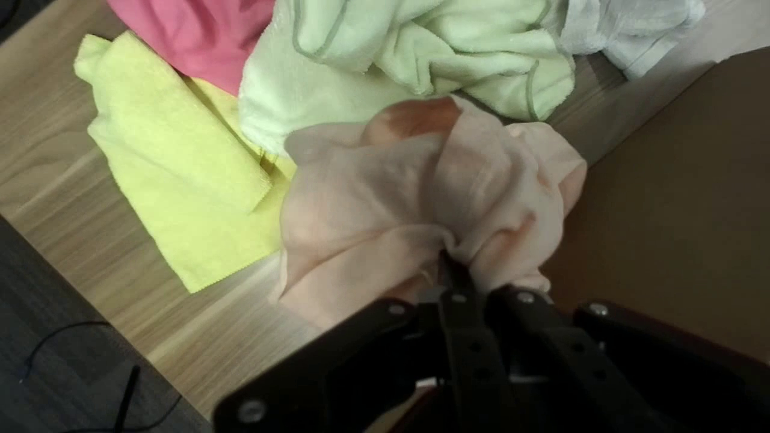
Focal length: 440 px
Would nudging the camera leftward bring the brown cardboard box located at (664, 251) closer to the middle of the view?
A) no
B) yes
A)
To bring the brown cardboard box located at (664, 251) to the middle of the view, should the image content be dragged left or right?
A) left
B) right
A)
